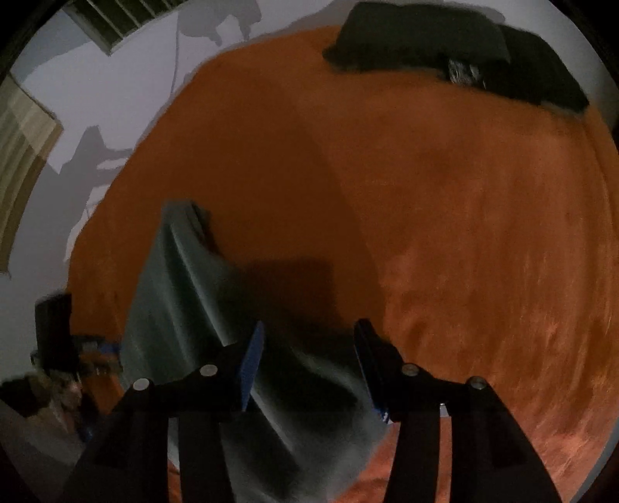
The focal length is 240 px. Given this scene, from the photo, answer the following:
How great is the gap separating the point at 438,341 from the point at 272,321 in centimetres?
12.8

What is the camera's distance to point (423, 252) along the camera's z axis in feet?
0.532

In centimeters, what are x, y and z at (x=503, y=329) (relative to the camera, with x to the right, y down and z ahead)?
(13.6, 4.9, 12.0)

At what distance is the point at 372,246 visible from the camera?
0.180 meters

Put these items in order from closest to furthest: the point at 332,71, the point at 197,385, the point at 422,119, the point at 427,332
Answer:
the point at 197,385, the point at 427,332, the point at 422,119, the point at 332,71

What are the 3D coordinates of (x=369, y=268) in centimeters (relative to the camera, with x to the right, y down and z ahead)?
(4.6, 0.6, 17.6)

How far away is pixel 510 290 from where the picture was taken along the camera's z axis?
0.126 metres

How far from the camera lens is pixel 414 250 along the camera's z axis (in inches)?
6.50

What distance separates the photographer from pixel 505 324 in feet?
0.394

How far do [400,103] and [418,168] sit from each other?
10.9 cm

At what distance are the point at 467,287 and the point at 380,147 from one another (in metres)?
0.152

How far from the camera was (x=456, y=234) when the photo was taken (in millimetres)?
157

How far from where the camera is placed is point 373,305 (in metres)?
0.167

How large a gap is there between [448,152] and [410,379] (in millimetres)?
203

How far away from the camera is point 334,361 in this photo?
164 mm

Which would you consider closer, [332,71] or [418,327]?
[418,327]

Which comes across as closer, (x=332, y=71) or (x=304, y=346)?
(x=304, y=346)

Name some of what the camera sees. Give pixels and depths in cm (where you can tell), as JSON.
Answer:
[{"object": "white wall", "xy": [116, 96]}, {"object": "bedspread", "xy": [464, 232], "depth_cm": 15.4}]
